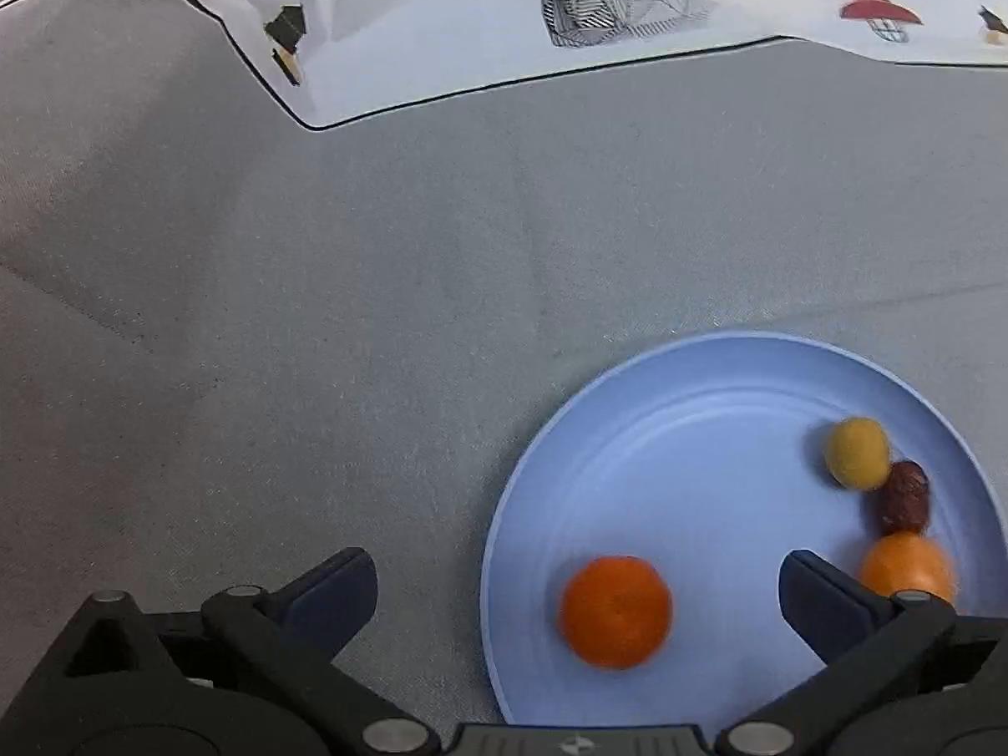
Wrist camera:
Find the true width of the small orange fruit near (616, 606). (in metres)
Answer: 0.037 metres, roughly.
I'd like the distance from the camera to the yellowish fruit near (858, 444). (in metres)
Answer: It's 0.219 metres away.
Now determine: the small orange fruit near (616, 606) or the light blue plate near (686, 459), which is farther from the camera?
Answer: I'd go with the light blue plate.
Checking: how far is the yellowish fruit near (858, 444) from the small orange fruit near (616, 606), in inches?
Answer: They're about 4.3 inches apart.
